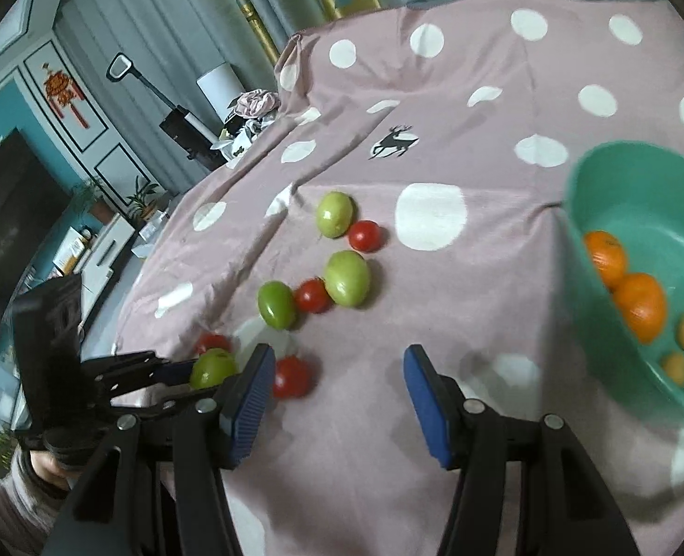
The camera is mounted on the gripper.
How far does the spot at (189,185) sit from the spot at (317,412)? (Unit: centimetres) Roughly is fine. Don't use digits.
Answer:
Two hundred twenty-one centimetres.
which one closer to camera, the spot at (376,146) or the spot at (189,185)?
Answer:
The spot at (376,146).
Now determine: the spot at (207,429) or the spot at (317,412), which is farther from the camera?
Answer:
The spot at (317,412).
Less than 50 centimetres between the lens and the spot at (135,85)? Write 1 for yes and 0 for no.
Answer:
0
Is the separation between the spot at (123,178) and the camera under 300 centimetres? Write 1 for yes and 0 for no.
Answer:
1
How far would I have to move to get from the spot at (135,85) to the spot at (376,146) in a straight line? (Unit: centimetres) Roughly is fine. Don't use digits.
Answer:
One hundred ninety-one centimetres.
